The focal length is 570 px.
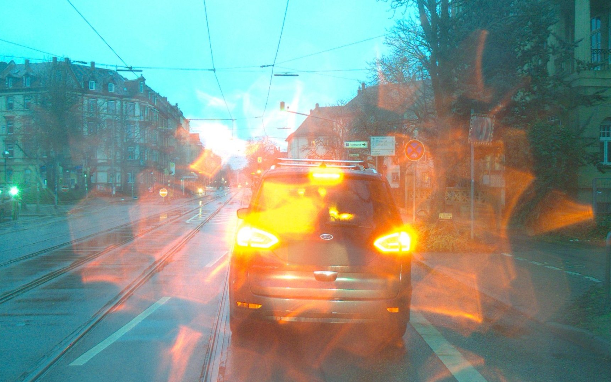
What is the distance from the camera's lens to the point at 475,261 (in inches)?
492

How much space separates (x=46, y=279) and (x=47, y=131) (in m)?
48.6

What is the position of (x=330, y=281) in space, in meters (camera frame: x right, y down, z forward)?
(0.22, 0.77, 5.12)

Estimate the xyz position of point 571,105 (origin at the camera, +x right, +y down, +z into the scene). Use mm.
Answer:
(10382, -3191, 22385)

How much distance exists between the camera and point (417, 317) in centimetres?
507

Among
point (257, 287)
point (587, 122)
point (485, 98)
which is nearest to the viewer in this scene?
point (257, 287)

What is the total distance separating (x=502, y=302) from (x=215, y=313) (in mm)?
4886

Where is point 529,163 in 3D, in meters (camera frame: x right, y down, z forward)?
(6.45, -0.76, 16.49)

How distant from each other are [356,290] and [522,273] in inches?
263

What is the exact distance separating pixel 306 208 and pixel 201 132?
42.8m

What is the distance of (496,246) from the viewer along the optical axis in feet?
48.2

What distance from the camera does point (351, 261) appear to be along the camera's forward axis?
516cm

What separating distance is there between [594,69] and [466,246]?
14875mm

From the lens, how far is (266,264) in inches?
203

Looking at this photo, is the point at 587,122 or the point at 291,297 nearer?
the point at 291,297

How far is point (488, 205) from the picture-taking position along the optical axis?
806 inches

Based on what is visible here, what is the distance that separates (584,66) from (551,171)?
8.00m

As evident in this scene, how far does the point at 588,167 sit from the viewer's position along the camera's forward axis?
862 inches

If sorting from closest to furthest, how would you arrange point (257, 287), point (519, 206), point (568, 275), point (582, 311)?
1. point (257, 287)
2. point (582, 311)
3. point (568, 275)
4. point (519, 206)

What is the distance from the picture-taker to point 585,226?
1633 centimetres

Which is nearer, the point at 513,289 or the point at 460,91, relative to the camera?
the point at 513,289

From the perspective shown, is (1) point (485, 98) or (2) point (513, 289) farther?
(1) point (485, 98)

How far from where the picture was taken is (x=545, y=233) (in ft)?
54.7
